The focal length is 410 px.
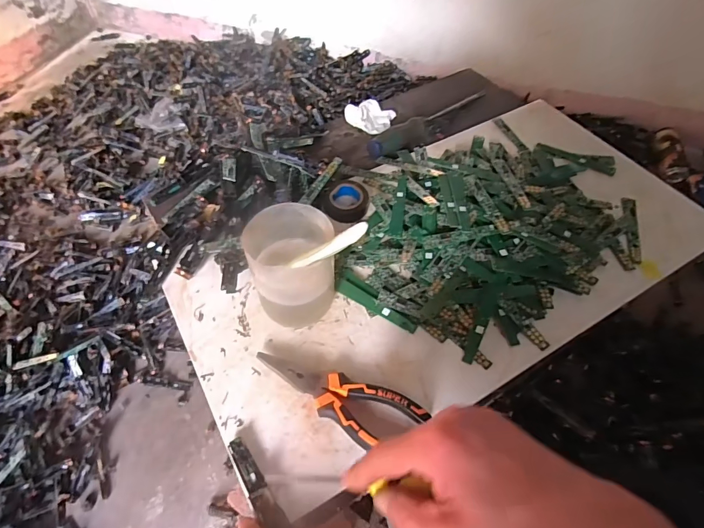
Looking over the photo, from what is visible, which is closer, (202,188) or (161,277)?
(161,277)

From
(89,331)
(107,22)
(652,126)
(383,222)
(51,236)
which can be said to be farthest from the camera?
(107,22)

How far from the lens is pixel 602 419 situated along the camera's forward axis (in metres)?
0.635

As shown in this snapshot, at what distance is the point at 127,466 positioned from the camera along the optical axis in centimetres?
70.9

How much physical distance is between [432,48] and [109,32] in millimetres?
1157

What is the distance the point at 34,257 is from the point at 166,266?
706mm

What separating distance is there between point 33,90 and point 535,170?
4.860 feet

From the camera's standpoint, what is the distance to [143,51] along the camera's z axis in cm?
132.6

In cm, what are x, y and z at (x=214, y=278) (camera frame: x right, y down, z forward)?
(-14.5, 1.6, 42.0)

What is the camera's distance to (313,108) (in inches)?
46.85

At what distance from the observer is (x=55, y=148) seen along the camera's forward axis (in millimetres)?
1089

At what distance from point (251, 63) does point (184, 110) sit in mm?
263

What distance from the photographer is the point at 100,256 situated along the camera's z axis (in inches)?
35.07

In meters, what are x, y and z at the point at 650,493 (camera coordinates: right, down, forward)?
(0.408, 0.316, 0.588)

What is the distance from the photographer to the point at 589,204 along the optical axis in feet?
1.628

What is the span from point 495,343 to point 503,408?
36.8cm

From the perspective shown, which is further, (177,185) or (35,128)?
(35,128)

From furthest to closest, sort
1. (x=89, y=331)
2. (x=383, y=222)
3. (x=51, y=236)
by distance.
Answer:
(x=51, y=236) > (x=89, y=331) > (x=383, y=222)

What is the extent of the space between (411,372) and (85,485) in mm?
648

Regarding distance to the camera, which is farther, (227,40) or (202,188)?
(227,40)

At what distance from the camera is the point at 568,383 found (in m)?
0.694

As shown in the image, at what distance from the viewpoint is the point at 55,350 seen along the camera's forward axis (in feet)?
2.441

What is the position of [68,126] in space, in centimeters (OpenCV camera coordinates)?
(-82.8, -40.0, 114.3)
